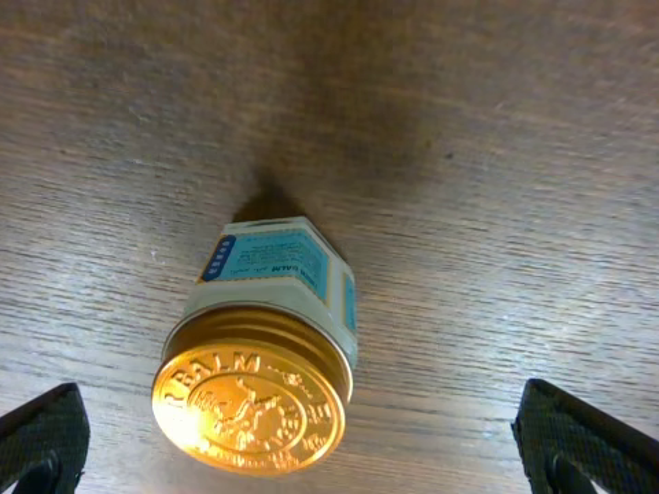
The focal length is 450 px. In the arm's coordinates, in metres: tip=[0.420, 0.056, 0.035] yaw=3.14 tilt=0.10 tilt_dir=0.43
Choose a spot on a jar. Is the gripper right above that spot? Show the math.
Jar: at (254, 379)
Where the gripper would land: (301, 405)
Offset right in the image ~ -0.008 m
Offset up in the image ~ 0.015 m
Image right, in the arm's axes = (cos(yaw), sin(yaw)) = (cos(3.14), sin(3.14)) = (-1.000, 0.002)
Image up, in the arm's axes = (-sin(yaw), cos(yaw)) = (-0.002, -1.000)
Move = offset right * image right + offset up * image up = -0.008 * (-1.000, 0.002) + 0.015 * (-0.002, -1.000) = (0.008, -0.015) m
Goal = tip + move = (0.420, 0.056) + (0.008, -0.015) = (0.428, 0.041) m
Distance to move = sqrt(0.008**2 + (-0.015)**2) = 0.017 m
Lined up (within 0.02 m)? 0.017 < 0.02, so yes
